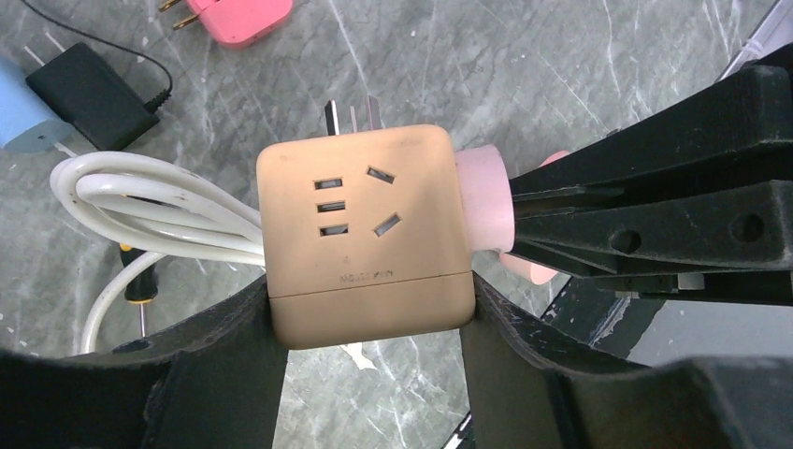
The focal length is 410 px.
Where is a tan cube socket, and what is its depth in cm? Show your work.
Pixel: (370, 280)
Opposite edges: (350, 133), (377, 337)
Size in pixels = √((377 − 350)² + (337 − 133)²) = 206 px
Physical size ≈ 5.5 cm
Distance from the camera = focal length × physical size / size in pixels = 410 × 5.5 / 206 = 10.9 cm
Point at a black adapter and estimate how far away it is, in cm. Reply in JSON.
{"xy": [78, 84], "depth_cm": 21.2}
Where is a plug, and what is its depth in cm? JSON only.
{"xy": [237, 21], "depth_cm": 24.2}
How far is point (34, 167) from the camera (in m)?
0.23
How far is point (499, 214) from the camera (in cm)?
11.7
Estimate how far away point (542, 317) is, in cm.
37.1
